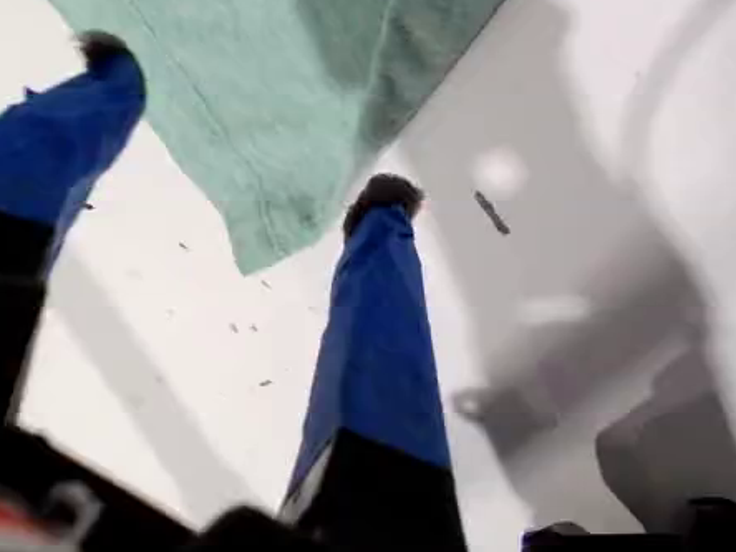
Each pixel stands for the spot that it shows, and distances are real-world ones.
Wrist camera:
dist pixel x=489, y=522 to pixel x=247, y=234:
5 in.
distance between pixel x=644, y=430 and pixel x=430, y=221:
4 in.
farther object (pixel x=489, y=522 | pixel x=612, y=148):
Pixel x=489, y=522.
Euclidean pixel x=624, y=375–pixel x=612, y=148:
3 in.
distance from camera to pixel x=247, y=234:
11 in.
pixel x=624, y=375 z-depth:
10 in.
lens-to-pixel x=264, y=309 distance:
12 in.
